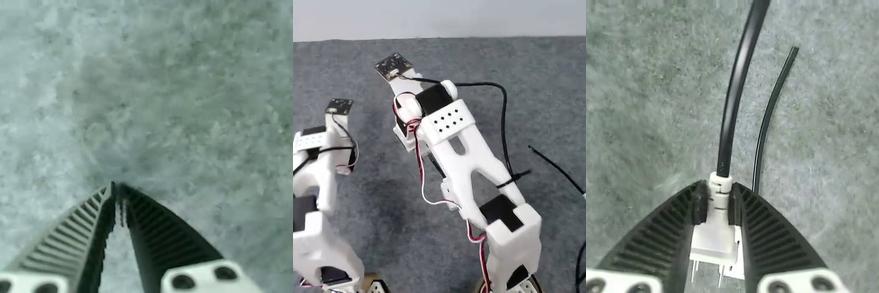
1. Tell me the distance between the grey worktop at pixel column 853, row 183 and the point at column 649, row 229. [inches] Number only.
7.3
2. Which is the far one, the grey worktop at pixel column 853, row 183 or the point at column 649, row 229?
grey worktop at pixel column 853, row 183
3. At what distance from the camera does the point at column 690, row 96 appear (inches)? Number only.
8.5
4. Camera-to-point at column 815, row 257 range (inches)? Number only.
3.4
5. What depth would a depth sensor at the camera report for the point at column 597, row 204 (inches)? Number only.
9.1
